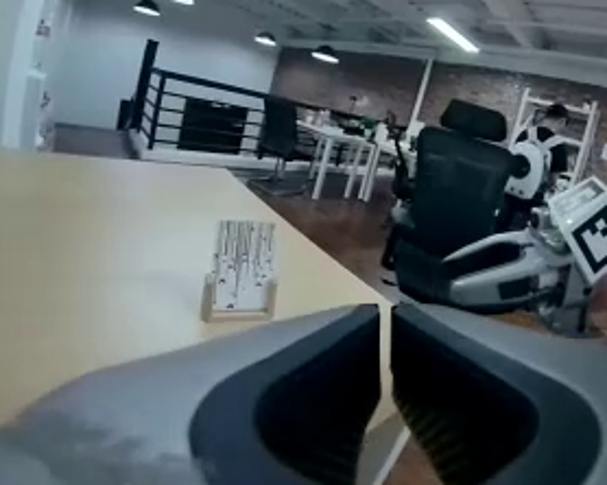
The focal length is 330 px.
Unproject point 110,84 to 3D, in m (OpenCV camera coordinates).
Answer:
(-3.188, -2.271, 4.651)

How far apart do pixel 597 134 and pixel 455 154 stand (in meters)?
3.60

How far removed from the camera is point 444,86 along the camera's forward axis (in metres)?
4.11

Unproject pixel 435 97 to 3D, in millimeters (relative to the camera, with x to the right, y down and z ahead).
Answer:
(1906, -2060, 4206)

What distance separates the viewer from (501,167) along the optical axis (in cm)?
133.5

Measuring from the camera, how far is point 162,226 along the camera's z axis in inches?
29.05

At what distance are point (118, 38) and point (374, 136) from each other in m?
4.30

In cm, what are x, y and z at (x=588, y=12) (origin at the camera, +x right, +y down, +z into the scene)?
(324.9, -245.8, 224.8)

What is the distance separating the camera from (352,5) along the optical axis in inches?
151.22

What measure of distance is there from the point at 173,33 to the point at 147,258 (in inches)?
203.77

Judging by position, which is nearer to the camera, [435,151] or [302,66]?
[435,151]

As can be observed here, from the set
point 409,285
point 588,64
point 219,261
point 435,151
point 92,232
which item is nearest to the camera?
point 219,261

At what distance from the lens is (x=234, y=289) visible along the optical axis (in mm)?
507

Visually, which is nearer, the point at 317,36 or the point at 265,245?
the point at 265,245

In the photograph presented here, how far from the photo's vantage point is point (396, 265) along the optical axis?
1.38 metres

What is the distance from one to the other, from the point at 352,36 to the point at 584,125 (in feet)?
11.79

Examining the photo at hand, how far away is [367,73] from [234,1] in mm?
2386

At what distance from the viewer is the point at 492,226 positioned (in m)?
1.45

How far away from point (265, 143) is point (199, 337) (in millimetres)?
3124

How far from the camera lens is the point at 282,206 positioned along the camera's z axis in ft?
10.81

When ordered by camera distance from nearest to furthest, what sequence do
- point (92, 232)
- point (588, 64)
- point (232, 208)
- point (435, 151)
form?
point (92, 232) < point (232, 208) < point (435, 151) < point (588, 64)

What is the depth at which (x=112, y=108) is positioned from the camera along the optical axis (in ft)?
15.88

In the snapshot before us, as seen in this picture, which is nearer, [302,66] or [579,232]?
[579,232]
